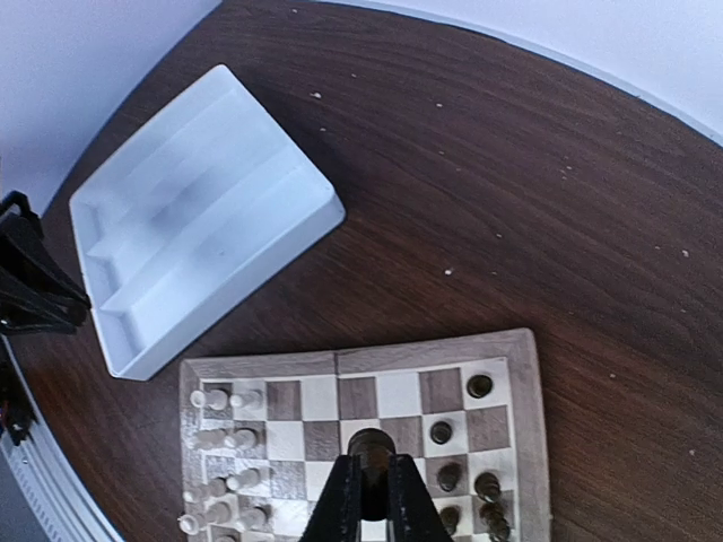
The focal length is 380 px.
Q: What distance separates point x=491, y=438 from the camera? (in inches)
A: approximately 9.2 inches
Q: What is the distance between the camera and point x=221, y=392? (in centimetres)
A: approximately 28.0 centimetres
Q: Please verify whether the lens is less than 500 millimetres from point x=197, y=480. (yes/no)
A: yes
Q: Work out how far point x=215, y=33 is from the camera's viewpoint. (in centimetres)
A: approximately 50.9 centimetres
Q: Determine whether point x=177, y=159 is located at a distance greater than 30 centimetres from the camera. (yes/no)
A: yes
